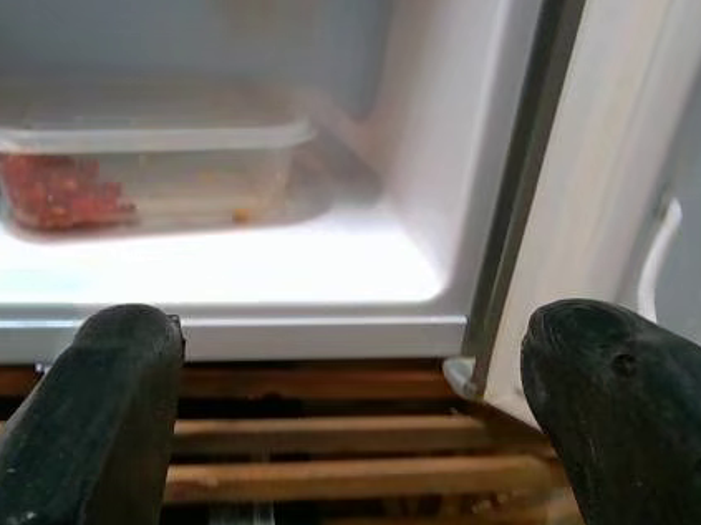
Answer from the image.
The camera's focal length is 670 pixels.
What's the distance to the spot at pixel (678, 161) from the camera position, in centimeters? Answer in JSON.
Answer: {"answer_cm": 17.5}
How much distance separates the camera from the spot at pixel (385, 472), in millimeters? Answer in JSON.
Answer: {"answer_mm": 289}
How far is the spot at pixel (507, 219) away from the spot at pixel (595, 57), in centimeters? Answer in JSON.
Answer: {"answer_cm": 9.3}
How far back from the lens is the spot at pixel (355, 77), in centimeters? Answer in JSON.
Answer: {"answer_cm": 46.6}
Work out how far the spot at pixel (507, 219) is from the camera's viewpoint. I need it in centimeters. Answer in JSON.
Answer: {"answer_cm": 30.5}
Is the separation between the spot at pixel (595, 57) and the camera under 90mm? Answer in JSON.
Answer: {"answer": false}
